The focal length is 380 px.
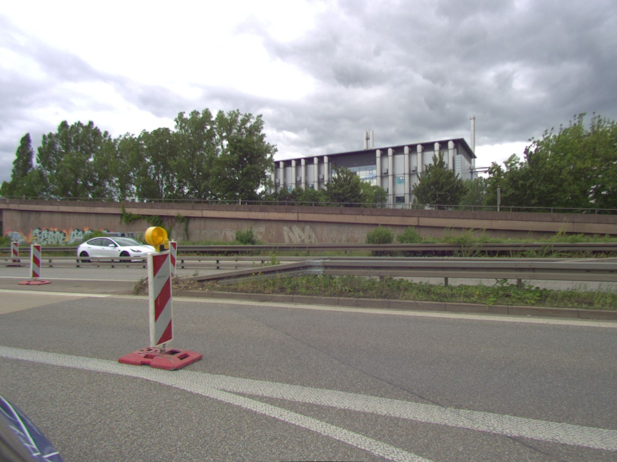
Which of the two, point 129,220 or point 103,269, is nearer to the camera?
point 103,269

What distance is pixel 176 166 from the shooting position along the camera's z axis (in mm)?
61464

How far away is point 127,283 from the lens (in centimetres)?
1456

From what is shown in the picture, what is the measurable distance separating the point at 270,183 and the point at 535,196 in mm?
32288

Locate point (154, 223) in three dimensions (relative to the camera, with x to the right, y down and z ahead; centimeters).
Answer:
(-1526, -75, 3906)

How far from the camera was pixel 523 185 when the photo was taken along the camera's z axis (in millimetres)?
35058

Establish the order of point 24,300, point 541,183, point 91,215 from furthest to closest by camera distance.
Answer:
1. point 91,215
2. point 541,183
3. point 24,300

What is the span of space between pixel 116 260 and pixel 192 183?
40529 mm

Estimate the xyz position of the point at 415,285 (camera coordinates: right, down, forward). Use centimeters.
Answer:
(226, 112, 805)

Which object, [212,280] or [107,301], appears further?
[212,280]

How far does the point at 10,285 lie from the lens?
49.8 ft

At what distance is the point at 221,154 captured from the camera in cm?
5368

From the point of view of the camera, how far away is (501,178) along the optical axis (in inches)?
1671

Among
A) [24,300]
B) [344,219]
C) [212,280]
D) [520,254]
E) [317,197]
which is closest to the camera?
[24,300]

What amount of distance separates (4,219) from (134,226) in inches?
855

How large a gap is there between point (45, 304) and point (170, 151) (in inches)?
2105

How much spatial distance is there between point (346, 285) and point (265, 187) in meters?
46.8

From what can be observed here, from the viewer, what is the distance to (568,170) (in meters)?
37.7

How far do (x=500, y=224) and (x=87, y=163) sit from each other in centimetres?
6342

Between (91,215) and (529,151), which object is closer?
(529,151)

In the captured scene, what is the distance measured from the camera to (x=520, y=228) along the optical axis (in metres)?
25.8

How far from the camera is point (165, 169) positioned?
6190 cm

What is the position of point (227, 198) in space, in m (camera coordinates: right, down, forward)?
(-12.07, -4.69, 58.36)
